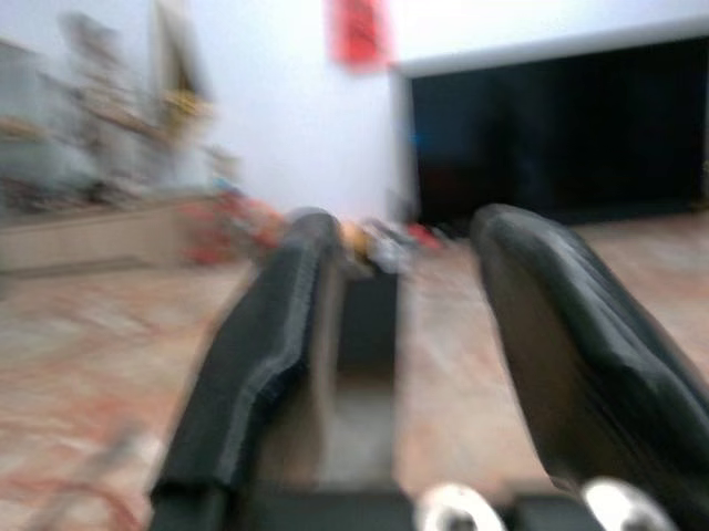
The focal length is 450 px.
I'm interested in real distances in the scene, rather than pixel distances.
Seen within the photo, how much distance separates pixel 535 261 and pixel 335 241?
3.6cm

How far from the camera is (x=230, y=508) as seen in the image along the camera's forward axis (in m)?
0.06

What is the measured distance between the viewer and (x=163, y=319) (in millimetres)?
857

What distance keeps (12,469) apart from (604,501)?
1.643ft

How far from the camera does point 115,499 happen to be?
1.128 ft

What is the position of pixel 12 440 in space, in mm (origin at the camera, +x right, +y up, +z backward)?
(-342, -175, -446)

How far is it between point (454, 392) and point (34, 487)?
0.38 m

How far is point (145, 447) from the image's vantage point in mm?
412

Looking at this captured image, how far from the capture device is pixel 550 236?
0.07m

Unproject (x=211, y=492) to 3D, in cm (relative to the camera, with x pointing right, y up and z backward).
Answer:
(-1.8, -2.9, -5.6)

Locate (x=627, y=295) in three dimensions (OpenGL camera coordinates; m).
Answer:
(0.039, -0.005, -0.065)

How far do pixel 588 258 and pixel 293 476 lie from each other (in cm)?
5.8

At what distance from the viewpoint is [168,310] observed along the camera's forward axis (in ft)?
2.97

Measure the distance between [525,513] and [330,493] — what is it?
0.076ft

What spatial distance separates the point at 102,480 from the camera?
1.205 ft

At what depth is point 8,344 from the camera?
0.82 meters

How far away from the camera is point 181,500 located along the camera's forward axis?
0.06m
